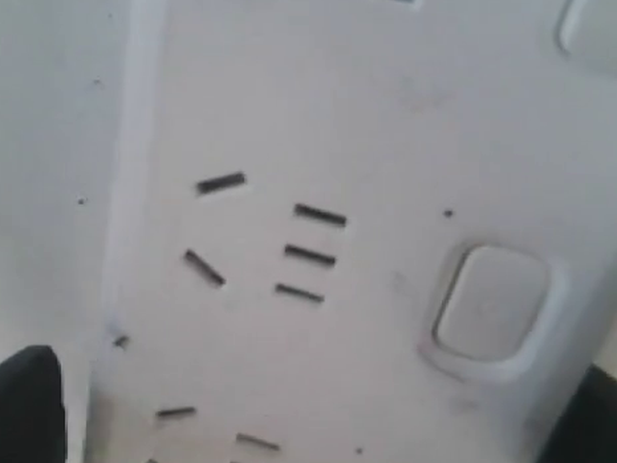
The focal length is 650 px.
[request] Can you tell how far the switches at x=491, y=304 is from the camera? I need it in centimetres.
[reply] 8.6 cm
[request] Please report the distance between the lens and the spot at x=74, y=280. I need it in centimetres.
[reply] 14.7 cm
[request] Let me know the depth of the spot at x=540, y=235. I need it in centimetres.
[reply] 8.2 cm
